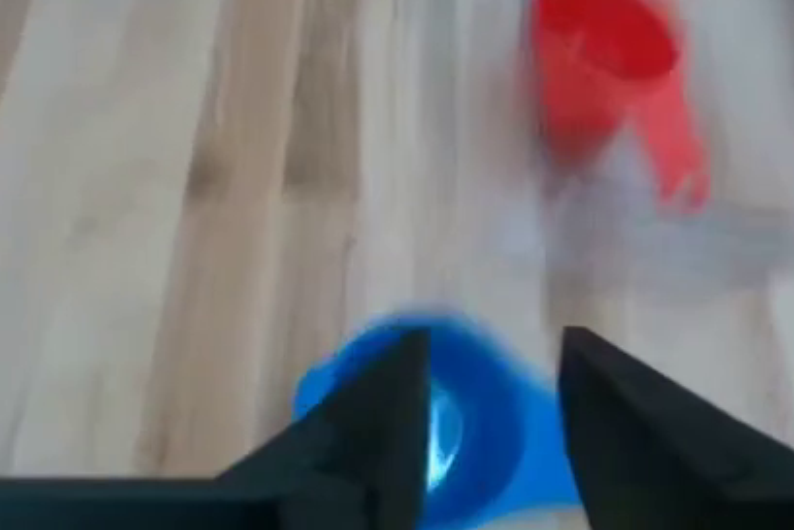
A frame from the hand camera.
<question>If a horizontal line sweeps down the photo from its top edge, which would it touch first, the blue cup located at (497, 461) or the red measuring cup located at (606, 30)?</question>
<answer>the red measuring cup</answer>
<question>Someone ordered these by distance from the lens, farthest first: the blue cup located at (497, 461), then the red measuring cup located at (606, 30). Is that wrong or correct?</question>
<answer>wrong</answer>
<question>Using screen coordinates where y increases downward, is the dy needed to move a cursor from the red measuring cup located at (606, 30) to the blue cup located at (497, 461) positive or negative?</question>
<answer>positive</answer>
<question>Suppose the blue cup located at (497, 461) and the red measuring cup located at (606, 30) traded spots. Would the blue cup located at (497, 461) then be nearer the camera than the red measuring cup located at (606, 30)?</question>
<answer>no</answer>
